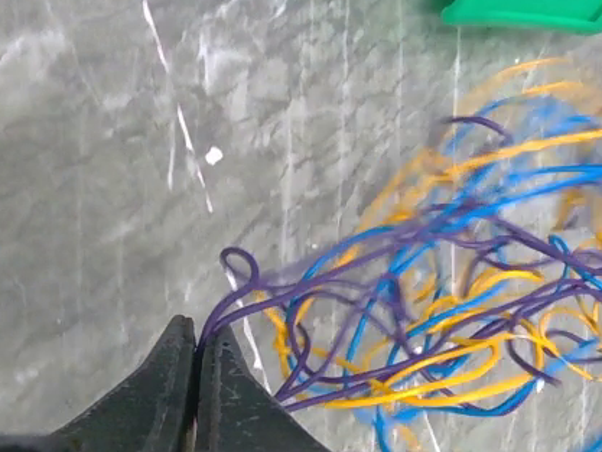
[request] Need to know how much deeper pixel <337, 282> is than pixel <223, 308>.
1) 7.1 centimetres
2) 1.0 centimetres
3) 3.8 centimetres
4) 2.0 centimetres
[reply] 3
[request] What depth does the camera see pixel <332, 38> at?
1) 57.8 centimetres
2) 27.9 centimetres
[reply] 2
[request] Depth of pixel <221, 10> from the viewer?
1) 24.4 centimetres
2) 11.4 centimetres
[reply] 1
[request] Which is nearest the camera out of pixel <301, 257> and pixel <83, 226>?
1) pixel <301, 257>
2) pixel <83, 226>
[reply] 2
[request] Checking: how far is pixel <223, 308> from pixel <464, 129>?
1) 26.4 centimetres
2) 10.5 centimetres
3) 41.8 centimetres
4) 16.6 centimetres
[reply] 4
